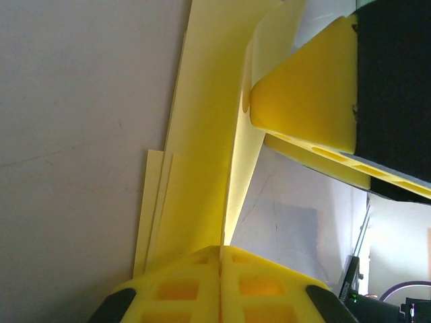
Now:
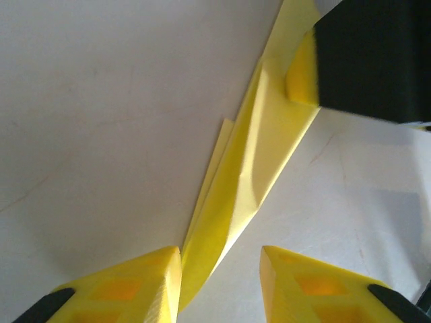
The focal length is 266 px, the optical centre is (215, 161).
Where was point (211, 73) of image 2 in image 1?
[93, 95]
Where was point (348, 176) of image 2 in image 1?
[280, 226]
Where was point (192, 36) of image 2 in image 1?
[50, 15]
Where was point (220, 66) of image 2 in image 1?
[114, 83]
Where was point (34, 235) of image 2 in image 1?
out of view
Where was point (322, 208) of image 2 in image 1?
hidden
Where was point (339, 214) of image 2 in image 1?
hidden
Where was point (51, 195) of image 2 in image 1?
out of view
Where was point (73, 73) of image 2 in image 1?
out of view
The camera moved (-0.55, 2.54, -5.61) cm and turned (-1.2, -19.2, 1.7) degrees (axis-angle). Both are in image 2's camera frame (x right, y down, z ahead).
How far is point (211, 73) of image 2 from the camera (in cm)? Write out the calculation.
Same point in image 1: (93, 95)
Lens distortion: small
With the camera's turn undone = (93, 95) rotated by (1.2, 19.2, -1.7) degrees = (188, 97)
Parallax in y = 97 − 73 = 24 px
Pixels from centre = 97 − 161 = -64 px
Depth = (focal length × move down − pixels from centre × move ahead) / parallax = (266 × 2.54 − (-64) × (-5.61)) / 24 = (675.64 − 359.04) / 24 = 316.6 / 24 = 13.2 cm
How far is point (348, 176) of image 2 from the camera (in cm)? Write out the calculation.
Same point in image 1: (280, 226)
Lens distortion: small
With the camera's turn undone = (280, 226) rotated by (1.2, 19.2, -1.7) degrees = (389, 226)
Parallax in y = 226 − 176 = 50 px
Pixels from centre = 226 − 161 = 65 px
Depth = (focal length × move down − pixels from centre × move ahead) / parallax = (266 × 2.54 − 65 × (-5.61)) / 50 = (675.64 − (-364.65)) / 50 = 1040.29 / 50 = 20.8 cm
